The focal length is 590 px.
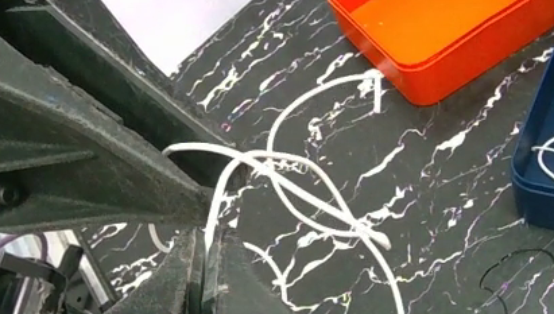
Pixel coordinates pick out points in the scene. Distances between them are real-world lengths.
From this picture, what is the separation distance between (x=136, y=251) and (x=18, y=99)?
0.512m

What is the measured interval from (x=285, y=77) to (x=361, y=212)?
8.55 inches

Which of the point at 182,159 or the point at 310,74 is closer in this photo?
the point at 182,159

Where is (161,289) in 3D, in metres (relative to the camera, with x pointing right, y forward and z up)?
(-0.020, 0.097, -0.022)

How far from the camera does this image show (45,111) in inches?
5.64

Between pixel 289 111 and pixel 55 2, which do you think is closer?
pixel 55 2

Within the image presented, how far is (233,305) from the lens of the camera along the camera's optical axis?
89mm

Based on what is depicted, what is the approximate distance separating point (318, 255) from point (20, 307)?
264 millimetres

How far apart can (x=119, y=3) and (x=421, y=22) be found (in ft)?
1.236

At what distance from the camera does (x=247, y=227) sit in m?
0.591

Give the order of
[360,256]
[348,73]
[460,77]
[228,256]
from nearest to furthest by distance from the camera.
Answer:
1. [228,256]
2. [360,256]
3. [460,77]
4. [348,73]

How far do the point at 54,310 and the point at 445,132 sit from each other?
0.394 meters

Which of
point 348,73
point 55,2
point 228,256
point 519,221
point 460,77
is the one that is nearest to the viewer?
point 228,256

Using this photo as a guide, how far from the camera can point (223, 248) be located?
4.87 inches

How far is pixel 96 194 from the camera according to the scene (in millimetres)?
164

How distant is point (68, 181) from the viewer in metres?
0.166

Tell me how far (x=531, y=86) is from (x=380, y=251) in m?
0.208

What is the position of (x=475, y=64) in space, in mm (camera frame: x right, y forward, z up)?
(188, 571, 88)

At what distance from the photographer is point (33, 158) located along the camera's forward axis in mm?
156

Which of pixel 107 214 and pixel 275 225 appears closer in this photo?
pixel 107 214

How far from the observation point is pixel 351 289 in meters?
0.508

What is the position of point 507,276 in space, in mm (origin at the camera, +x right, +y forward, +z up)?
(178, 463, -94)

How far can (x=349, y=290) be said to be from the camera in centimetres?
50.7
